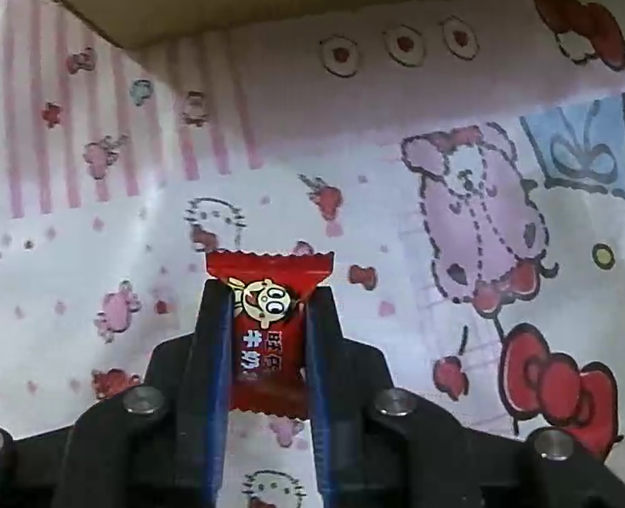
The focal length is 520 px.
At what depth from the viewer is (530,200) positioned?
167 millimetres

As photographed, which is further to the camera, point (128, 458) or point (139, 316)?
point (139, 316)

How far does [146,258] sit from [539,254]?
0.413 ft

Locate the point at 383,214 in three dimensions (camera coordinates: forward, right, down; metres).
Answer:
(0.161, 0.022, -0.012)

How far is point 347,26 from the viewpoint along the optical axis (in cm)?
16.6

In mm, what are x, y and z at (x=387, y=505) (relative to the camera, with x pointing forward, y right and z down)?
(74, 12, 39)

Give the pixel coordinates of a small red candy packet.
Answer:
(268, 333)

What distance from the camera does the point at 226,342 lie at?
10.1 cm

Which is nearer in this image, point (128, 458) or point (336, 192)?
point (128, 458)

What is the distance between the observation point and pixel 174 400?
0.08m

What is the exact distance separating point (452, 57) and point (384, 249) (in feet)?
0.24

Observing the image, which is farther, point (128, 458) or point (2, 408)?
point (2, 408)

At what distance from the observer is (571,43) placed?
0.577 ft

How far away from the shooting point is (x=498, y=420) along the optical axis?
0.504 ft

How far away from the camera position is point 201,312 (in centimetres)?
10.7

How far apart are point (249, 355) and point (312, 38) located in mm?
107

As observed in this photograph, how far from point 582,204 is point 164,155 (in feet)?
0.47

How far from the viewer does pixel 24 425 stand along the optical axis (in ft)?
0.46
